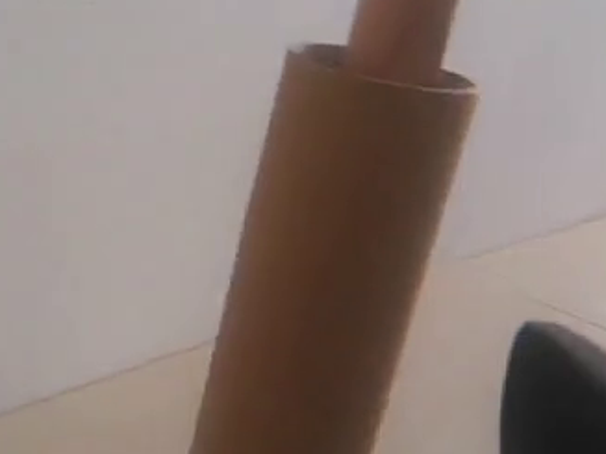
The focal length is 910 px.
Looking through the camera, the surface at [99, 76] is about 487 millimeters away.
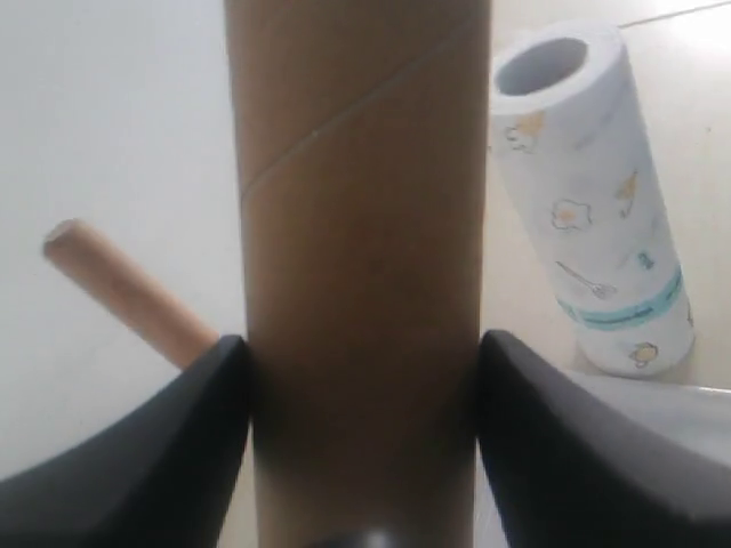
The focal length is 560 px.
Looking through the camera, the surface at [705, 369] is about 387 millimeters away.
